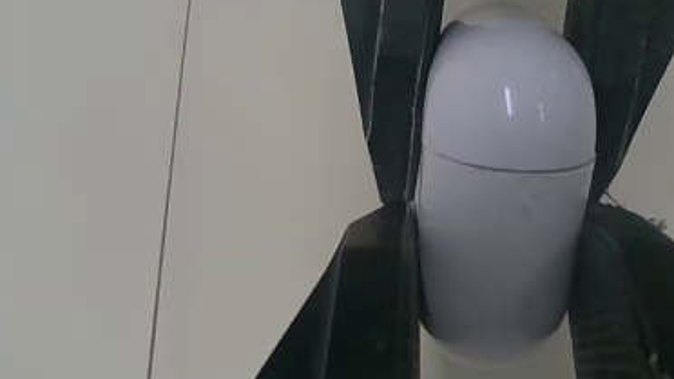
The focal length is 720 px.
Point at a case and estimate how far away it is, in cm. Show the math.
Location: (506, 191)
Endpoints: (488, 355), (521, 12)
Size in pixels = √((521 − 488)² + (355 − 12)²) = 345 px
True size ≈ 4.1 cm
Distance from the camera = focal length × true size / size in pixels = 720 × 4.1 / 345 = 8.6 cm
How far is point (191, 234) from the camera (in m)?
0.245
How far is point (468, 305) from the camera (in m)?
0.084
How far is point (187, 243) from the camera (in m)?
0.244
